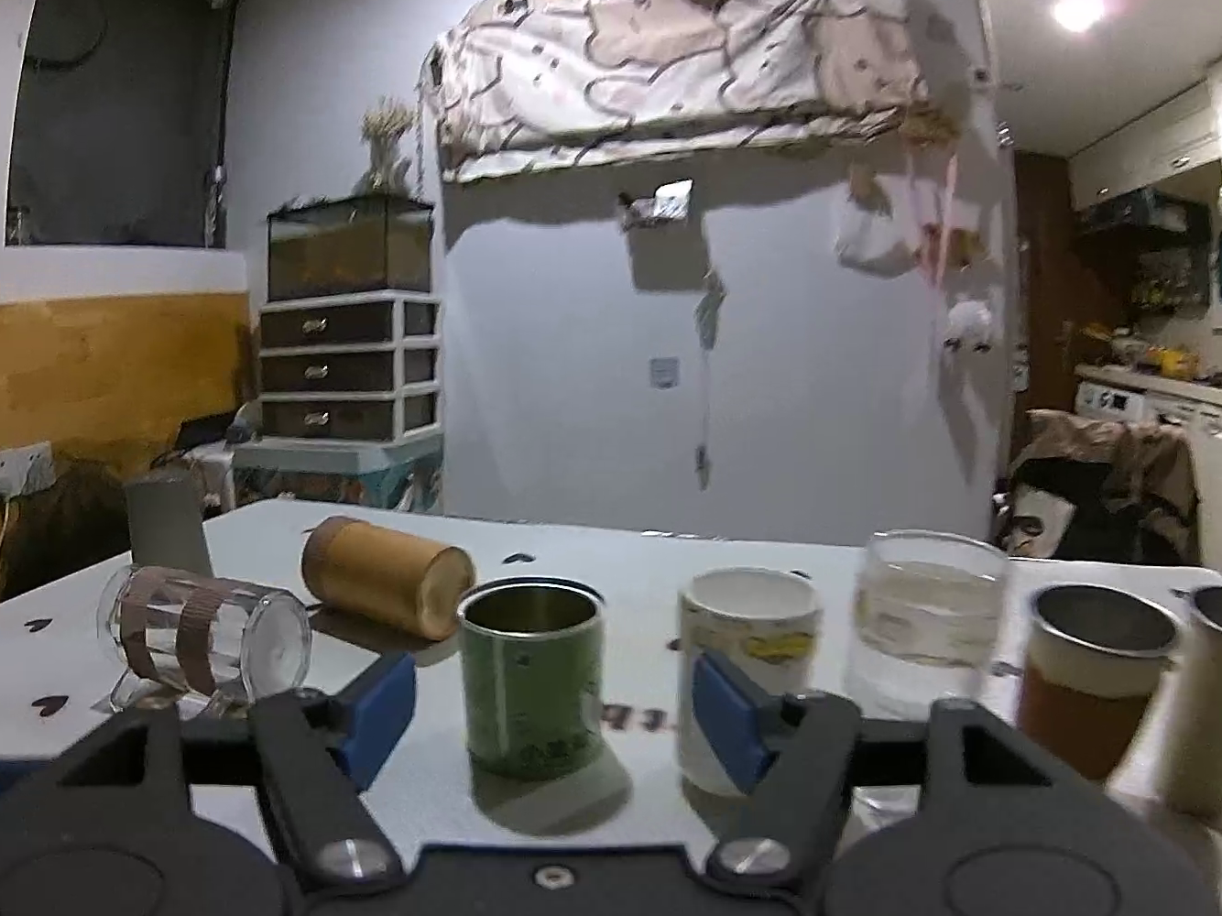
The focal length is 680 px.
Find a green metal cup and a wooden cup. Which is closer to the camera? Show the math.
Green metal cup: at (532, 680), depth: about 30.7 cm
Wooden cup: at (388, 585), depth: about 45.6 cm
Depths: 30.7 < 45.6
Closer: green metal cup
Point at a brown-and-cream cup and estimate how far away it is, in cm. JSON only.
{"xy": [1090, 682], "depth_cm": 20.8}
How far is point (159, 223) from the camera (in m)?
1.308
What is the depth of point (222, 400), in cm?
147.7
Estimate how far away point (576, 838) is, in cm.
27.5
